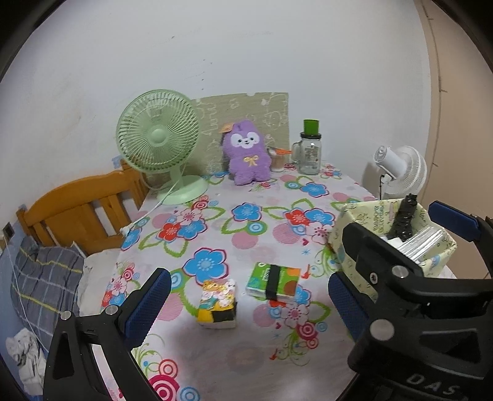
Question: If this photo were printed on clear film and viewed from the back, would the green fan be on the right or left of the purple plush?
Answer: Right.

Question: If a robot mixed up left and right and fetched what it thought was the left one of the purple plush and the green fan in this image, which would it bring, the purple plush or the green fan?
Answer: The purple plush.

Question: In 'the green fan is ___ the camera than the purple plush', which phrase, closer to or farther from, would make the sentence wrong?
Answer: Farther from.

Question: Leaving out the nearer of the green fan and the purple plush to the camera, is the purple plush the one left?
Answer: Yes.

